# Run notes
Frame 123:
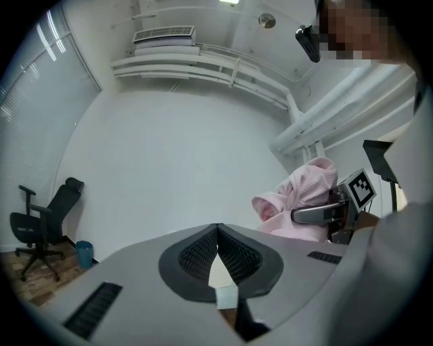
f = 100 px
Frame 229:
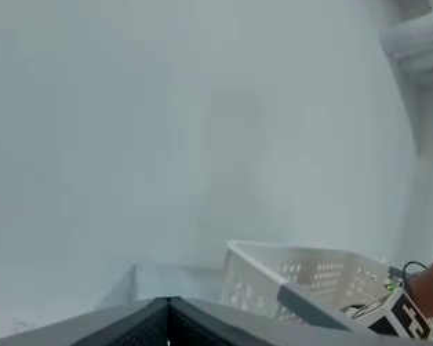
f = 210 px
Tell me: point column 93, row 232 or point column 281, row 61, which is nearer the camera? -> It's point column 93, row 232.
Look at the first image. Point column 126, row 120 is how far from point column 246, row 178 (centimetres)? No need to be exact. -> It comes to 177 cm.
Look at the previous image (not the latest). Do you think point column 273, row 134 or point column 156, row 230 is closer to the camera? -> Should be point column 156, row 230.
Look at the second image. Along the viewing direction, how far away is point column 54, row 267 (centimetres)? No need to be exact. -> Point column 54, row 267 sits about 40 cm away.
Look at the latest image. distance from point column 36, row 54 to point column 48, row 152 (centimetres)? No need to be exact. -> Best guess: 28 cm.
